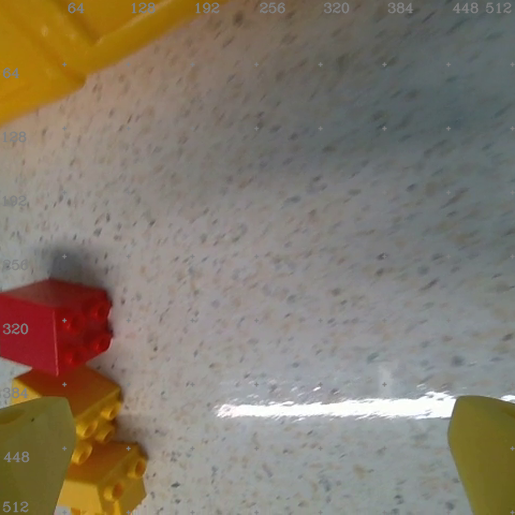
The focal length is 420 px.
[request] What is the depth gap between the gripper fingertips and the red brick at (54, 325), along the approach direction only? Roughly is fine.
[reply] Approx. 8 cm.
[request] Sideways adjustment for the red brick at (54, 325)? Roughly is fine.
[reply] 9 cm to the left to line up with the red brick at (54, 325).
